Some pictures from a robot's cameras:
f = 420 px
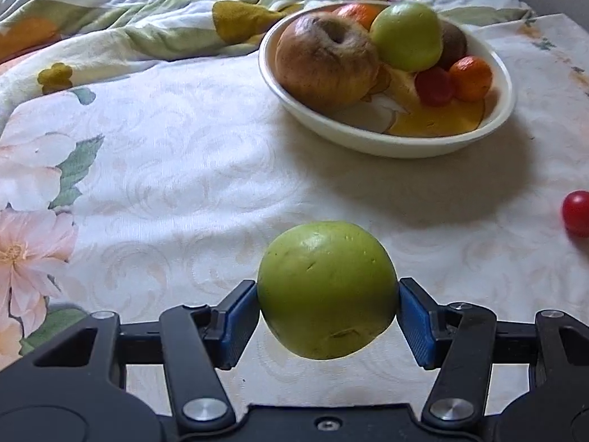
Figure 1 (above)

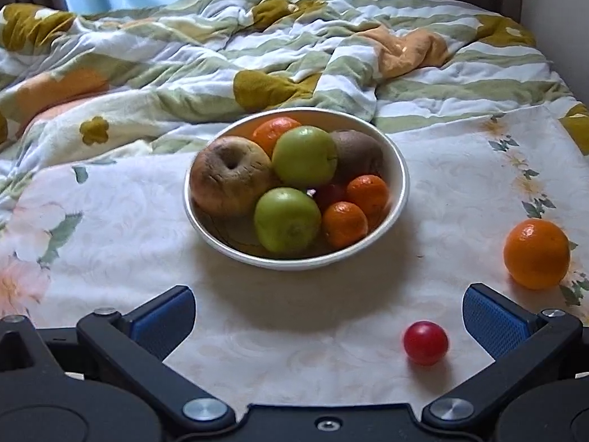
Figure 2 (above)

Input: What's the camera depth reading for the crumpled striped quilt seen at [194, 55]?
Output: 0.885 m
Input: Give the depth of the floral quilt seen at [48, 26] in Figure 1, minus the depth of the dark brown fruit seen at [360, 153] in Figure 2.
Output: 0.276 m
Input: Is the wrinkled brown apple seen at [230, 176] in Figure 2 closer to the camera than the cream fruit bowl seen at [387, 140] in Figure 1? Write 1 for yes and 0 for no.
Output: 0
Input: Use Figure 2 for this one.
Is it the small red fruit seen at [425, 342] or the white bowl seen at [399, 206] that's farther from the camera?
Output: the white bowl
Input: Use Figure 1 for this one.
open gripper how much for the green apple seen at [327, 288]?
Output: 0.045 m
